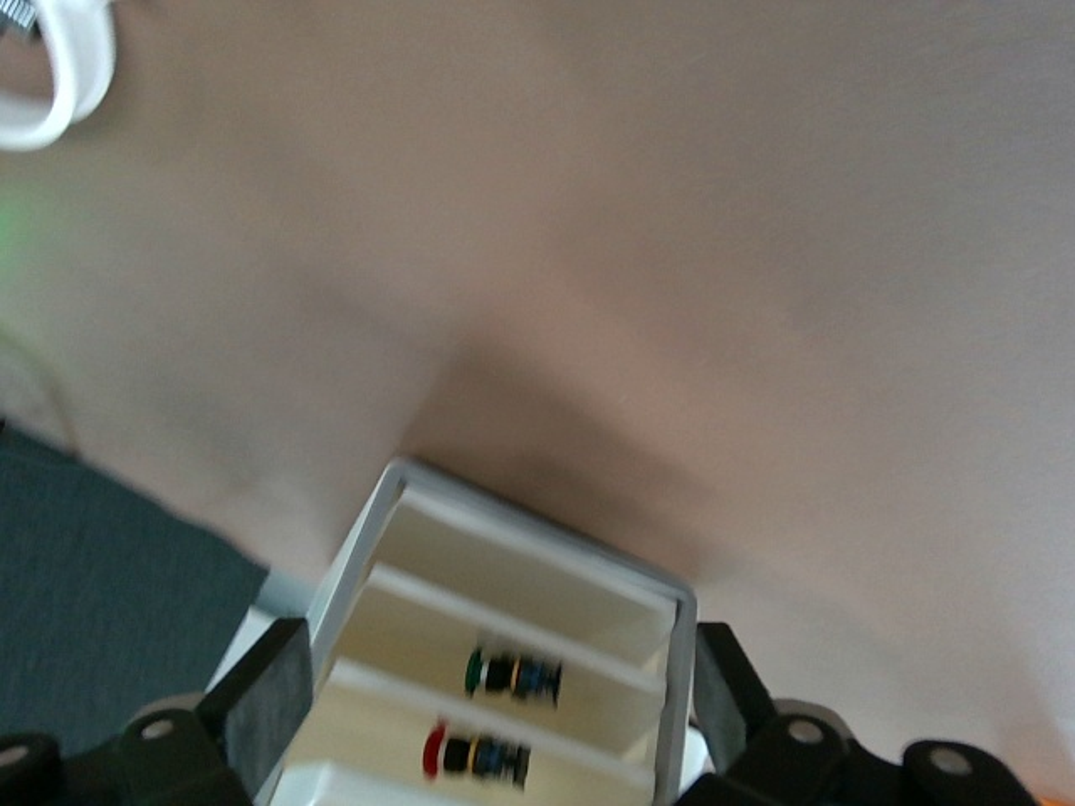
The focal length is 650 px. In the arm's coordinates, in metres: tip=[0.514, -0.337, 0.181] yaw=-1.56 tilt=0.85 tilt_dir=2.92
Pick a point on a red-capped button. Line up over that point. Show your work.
Red-capped button: pixel (474, 758)
Spot straight below the gripper: (624, 216)
Gap right in the image ≈ -0.056 m
Gap up in the image ≈ -0.375 m
Image right, in the arm's axes = (cos(yaw), sin(yaw)) = (cos(-1.56), sin(-1.56)) = (0.011, -1.000)
Image up, in the arm's axes = (-sin(yaw), cos(yaw)) = (1.000, 0.011)
Move = gap right · image right + gap up · image up = -0.056 · (0.011, -1.000) + (-0.375) · (1.000, 0.011) = (-0.376, 0.052) m
Goal = tip + move = (0.514, -0.337) + (-0.376, 0.052) = (0.138, -0.285) m
Length of the move = √((-0.376)² + 0.052²) = 0.380 m
Already lined up (within 0.02 m)? 0.380 ≥ 0.02, so no
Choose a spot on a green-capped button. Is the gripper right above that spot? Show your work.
Green-capped button: pixel (513, 677)
Spot straight below the gripper: (624, 216)
Gap right in the image ≈ -0.044 m
Gap up in the image ≈ -0.384 m
Image right, in the arm's axes = (cos(yaw), sin(yaw)) = (cos(-1.56), sin(-1.56)) = (0.011, -1.000)
Image up, in the arm's axes = (-sin(yaw), cos(yaw)) = (1.000, 0.011)
Move = gap right · image right + gap up · image up = -0.044 · (0.011, -1.000) + (-0.384) · (1.000, 0.011) = (-0.384, 0.040) m
Goal = tip + move = (0.514, -0.337) + (-0.384, 0.040) = (0.130, -0.297) m
Length of the move = √((-0.384)² + 0.040²) = 0.386 m
Lined up (within 0.02 m)? 0.386 ≥ 0.02, so no
